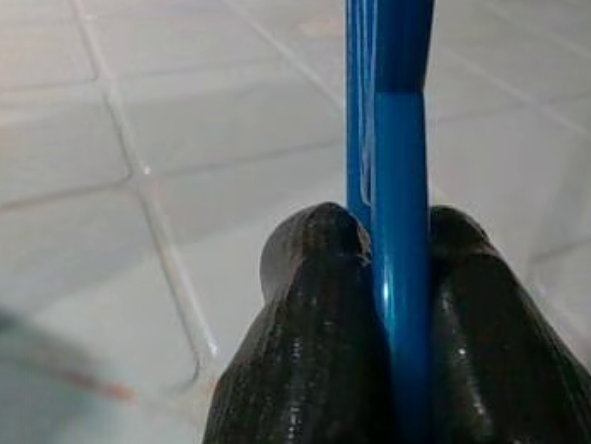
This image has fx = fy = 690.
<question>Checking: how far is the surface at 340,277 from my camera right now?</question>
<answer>7.3 centimeters</answer>
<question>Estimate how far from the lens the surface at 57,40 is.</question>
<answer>40.4 centimeters</answer>
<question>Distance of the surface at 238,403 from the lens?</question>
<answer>6.4 centimeters</answer>
